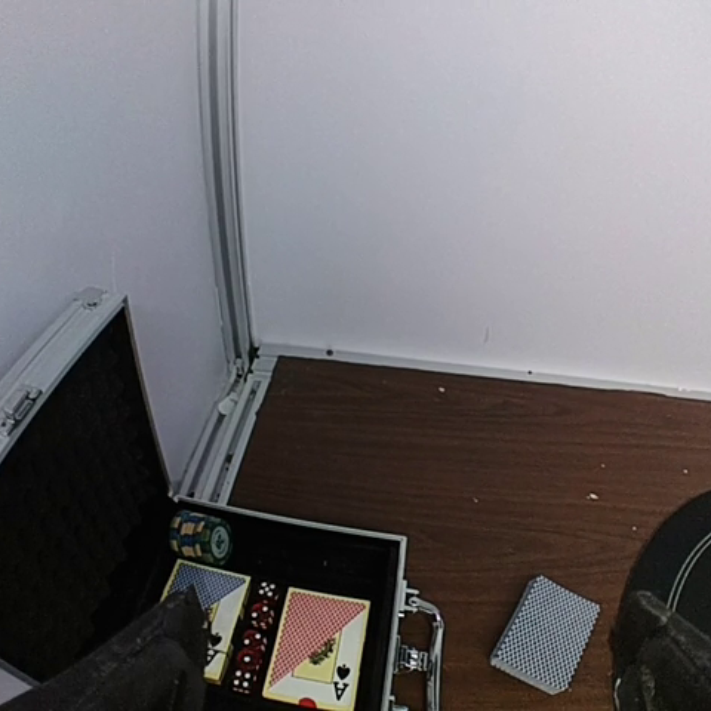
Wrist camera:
Query: can u tell if the case at (48, 504) is left or right of gripper
Reply in plain English.
Result: Easy: left.
Query: What forward distance along the gripper's pointing direction separates the fingertips from the case at (48, 504)? Reply in plain English.
Result: That'd be 108 millimeters.
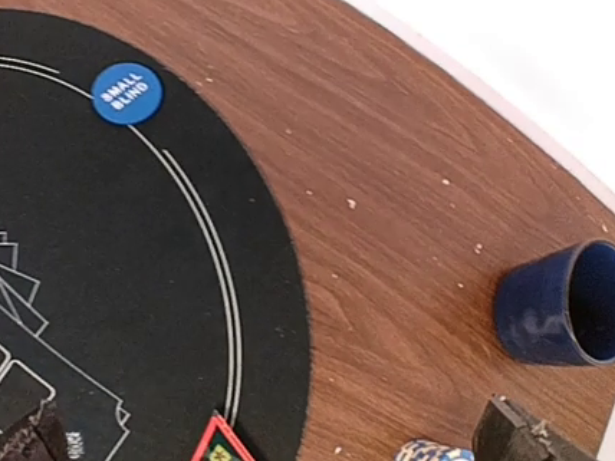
Query: can u tell if the dark blue cup at (551, 322) is left or right of gripper
Reply in plain English.
Result: Easy: right.
Query: What forward distance along the gripper's pointing direction separates the fingertips from the dark blue cup at (551, 322)? Reply in plain English.
Result: That'd be 151 millimeters.
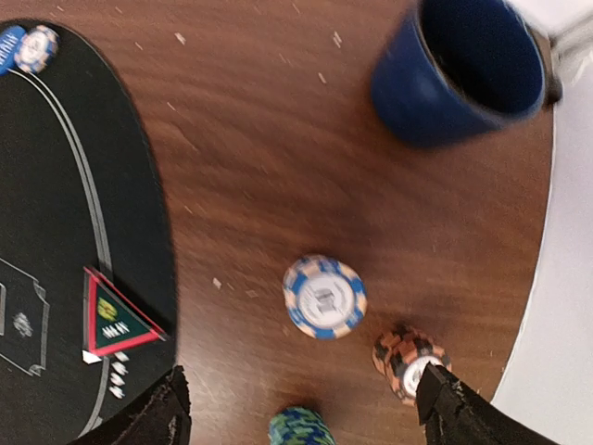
Query: can u tell if the blue-and-white striped poker chip at (324, 291) is left or right of gripper
Reply in plain English.
Result: Easy: right.
Query: What forward distance along the gripper's pointing direction separates the fingertips from the blue-and-white striped poker chip at (324, 291)? Reply in plain English.
Result: That'd be 66 millimeters.
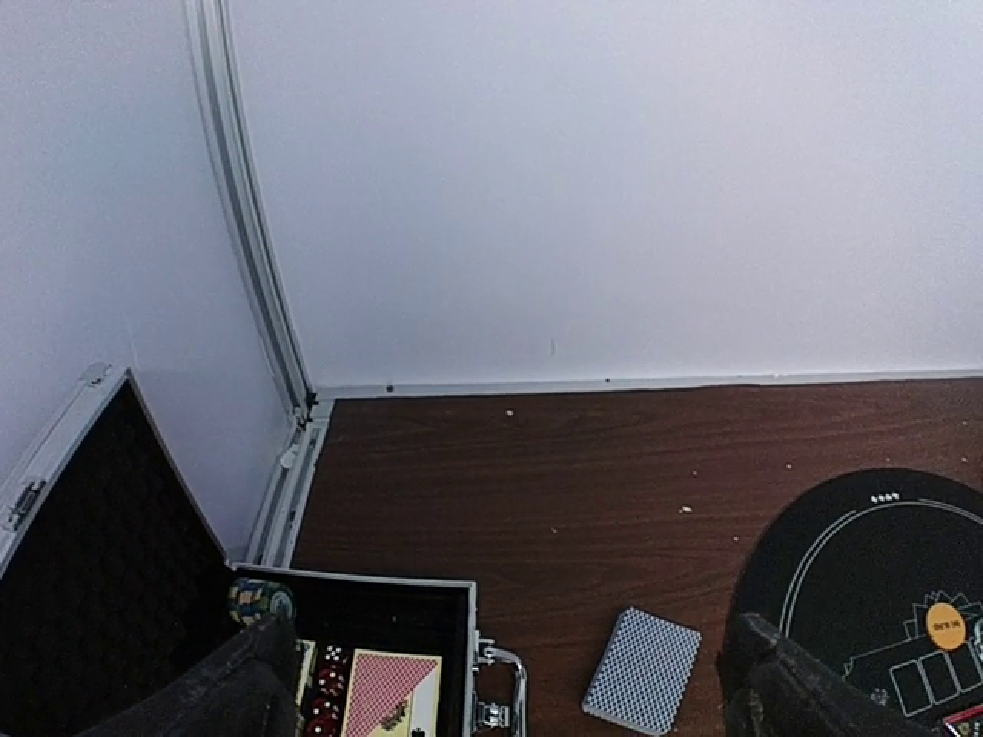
Query: can u tell if the case at (117, 575) is left or right of gripper
Reply in plain English.
Result: Easy: left.
Query: What forward distance along the gripper's pointing direction separates the fingertips from the case at (117, 575)? Reply in plain English.
Result: That'd be 103 millimeters.
